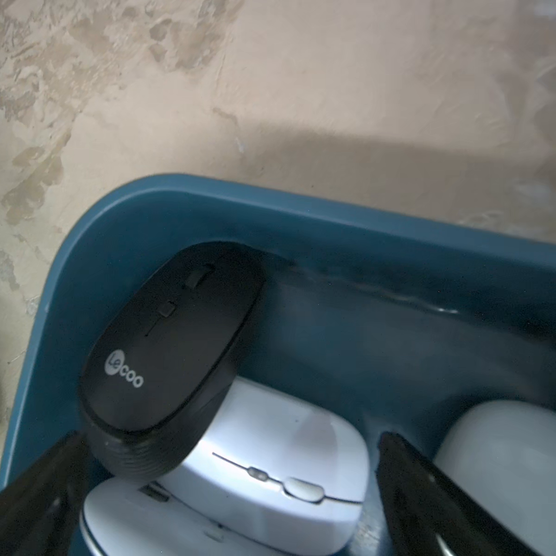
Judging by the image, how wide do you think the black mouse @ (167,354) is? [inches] 2.2 inches
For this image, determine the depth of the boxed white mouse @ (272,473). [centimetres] 12.5 centimetres
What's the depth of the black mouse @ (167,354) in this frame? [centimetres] 11.9 centimetres
